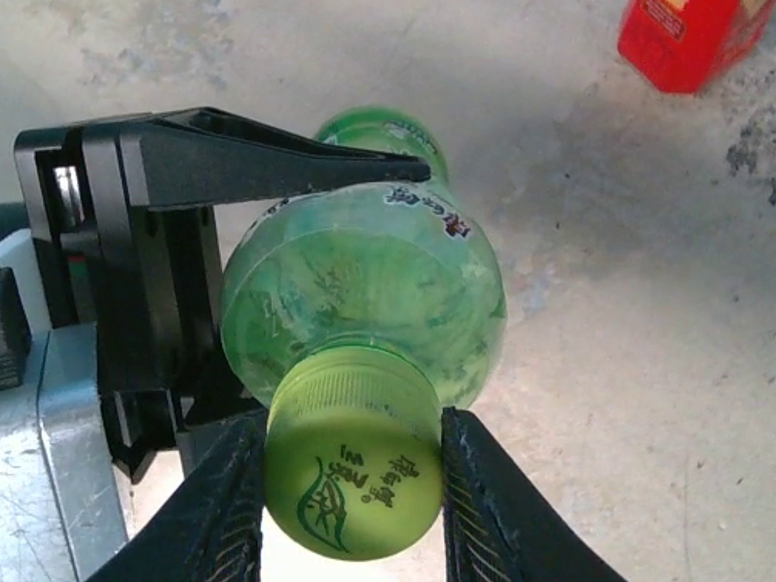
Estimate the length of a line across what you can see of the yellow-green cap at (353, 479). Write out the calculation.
Actual span ≈ 3.3 cm
Edge pixels: (353, 348), (353, 559)
Span in pixels = 559 − 348 = 211 px
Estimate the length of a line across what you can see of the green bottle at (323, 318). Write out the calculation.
Actual span ≈ 6.6 cm
Edge pixels: (223, 280), (484, 381)
Span in pixels = √((484 − 223)² + (381 − 280)²) = 280 px
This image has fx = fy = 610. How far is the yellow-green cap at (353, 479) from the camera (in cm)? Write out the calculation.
Depth = focal length × actual span ÷ span in pixels = 610 × 3.3 ÷ 211 = 9.5 cm
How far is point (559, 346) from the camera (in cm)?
32.8
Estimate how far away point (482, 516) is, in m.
0.07
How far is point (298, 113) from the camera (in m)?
0.41
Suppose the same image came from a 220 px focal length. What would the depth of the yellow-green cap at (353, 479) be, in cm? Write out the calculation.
Depth = focal length × actual span ÷ span in pixels = 220 × 3.3 ÷ 211 = 3.4 cm
